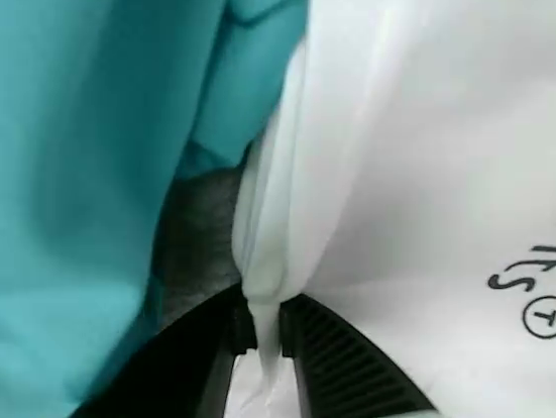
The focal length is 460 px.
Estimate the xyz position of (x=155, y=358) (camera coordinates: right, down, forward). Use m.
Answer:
(-0.025, 0.031, 0.095)

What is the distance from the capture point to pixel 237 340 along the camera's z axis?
0.373ft

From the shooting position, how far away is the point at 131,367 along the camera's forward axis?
0.305 feet

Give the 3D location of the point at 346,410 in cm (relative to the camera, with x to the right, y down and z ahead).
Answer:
(1.2, 3.6, 8.3)

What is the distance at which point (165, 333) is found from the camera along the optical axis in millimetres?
103

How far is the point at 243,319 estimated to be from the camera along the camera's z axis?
0.377ft

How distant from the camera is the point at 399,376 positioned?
0.090 meters

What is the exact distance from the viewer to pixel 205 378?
90 mm

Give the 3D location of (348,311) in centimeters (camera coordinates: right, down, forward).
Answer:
(2.0, 2.9, 12.8)

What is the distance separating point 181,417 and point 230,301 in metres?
0.038

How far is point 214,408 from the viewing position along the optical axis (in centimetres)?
9.5

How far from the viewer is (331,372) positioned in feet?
0.301

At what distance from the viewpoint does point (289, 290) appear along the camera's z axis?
0.394 feet
